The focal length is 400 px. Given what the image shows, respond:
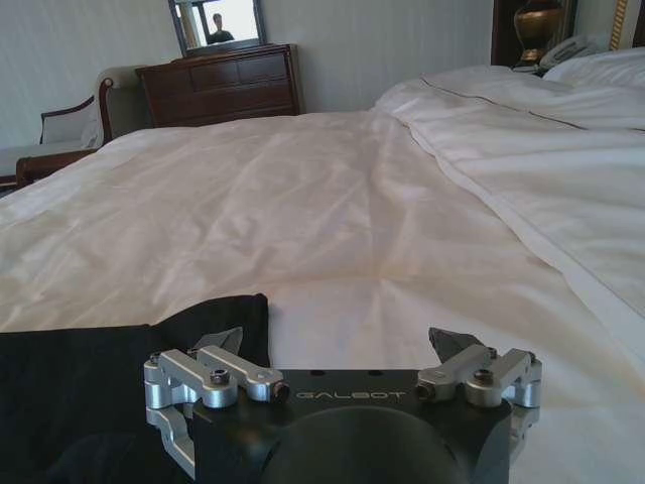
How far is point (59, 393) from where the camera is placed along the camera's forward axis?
1.037 feet

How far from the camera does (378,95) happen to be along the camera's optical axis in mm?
3301

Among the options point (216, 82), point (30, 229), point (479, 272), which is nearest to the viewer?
point (479, 272)

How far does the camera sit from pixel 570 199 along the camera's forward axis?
39.2 centimetres

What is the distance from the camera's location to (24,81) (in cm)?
337.6

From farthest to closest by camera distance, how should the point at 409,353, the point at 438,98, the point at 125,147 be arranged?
the point at 125,147, the point at 438,98, the point at 409,353

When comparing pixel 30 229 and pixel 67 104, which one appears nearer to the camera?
pixel 30 229

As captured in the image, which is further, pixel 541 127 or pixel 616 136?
pixel 541 127

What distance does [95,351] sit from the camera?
1.210ft

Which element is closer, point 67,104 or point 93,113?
point 93,113

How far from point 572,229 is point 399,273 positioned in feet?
0.563

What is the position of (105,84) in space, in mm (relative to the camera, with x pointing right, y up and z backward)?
(-1460, 1105, -2679)

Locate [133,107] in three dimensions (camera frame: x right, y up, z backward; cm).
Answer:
(-143.2, 107.0, -303.6)

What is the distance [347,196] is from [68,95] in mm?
3762

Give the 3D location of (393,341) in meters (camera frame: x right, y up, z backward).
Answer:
(0.062, -0.080, -0.326)

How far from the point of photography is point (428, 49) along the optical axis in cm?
317.0

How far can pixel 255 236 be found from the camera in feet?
1.875

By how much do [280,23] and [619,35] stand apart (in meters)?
2.311

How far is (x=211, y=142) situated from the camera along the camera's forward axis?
115.4 centimetres

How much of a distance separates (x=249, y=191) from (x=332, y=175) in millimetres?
155

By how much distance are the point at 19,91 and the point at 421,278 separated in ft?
14.032

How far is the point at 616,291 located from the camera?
279 millimetres

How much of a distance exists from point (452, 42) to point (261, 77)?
1.565 metres
